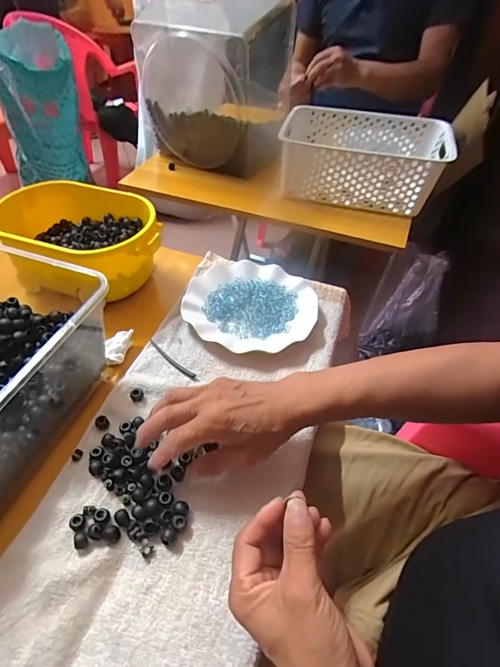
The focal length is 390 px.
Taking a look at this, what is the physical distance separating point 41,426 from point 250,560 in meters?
0.273

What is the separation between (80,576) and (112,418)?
16.0cm

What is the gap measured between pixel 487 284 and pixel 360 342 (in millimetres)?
344

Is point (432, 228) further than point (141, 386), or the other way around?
point (432, 228)

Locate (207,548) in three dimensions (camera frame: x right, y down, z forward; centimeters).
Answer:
(-4.0, 20.0, 34.1)

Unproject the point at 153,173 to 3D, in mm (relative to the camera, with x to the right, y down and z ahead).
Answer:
(-227, -362, 891)

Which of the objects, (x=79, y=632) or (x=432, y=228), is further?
(x=432, y=228)

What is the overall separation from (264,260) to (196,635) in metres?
1.255

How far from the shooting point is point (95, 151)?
2.072 m

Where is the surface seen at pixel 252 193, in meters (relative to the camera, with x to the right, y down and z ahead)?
(-0.003, -0.303, 0.880)

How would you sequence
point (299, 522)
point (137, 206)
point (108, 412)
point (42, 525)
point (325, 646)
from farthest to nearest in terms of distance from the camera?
point (137, 206) > point (108, 412) > point (42, 525) > point (299, 522) > point (325, 646)

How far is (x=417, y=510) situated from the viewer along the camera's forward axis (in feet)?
1.445

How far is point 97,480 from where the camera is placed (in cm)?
37.1

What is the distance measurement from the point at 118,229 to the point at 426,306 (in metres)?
0.858

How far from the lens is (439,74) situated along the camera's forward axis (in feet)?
3.830

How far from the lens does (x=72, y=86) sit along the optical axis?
1.183m

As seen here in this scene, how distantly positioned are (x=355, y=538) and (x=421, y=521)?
7.4 cm

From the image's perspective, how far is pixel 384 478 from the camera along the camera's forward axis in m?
0.462

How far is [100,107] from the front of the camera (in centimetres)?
163.1

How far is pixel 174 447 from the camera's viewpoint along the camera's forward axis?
33.7 centimetres

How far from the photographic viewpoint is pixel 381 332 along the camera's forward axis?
1.150 meters

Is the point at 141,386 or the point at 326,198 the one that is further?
the point at 326,198

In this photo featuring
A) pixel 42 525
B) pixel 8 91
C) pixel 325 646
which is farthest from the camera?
pixel 8 91
